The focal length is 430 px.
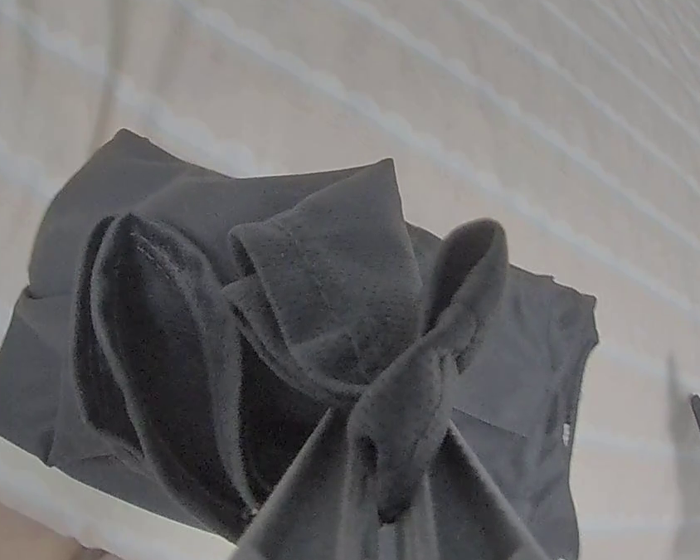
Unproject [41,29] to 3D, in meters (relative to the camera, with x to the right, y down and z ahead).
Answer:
(-0.202, -0.146, 0.210)

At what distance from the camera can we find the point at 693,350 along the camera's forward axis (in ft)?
1.324

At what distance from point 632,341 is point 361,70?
1.139 feet

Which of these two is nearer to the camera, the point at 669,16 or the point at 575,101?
the point at 575,101

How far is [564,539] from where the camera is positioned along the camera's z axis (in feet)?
0.998

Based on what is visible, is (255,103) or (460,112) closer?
(255,103)

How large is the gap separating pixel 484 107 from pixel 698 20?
0.580 m

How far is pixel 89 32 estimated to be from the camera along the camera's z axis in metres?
0.219

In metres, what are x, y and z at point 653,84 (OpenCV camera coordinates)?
(0.375, -0.225, 0.415)

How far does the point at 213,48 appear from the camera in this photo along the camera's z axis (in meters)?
0.249

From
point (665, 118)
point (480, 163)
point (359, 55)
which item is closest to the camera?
point (359, 55)

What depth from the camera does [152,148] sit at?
0.750 ft

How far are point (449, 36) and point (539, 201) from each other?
159mm

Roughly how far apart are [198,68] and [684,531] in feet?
2.178

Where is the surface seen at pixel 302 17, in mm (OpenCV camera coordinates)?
(-38, -186, 271)

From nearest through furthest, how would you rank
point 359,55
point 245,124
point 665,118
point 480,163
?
point 245,124 → point 359,55 → point 480,163 → point 665,118

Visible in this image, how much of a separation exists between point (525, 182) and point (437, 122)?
92mm

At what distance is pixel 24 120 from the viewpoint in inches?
8.23

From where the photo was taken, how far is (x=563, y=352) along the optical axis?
0.324 metres

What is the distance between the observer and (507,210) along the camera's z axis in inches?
12.68

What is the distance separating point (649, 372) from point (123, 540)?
0.449 m

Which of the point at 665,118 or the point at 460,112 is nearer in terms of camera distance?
the point at 460,112

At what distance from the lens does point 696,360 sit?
40.4 centimetres
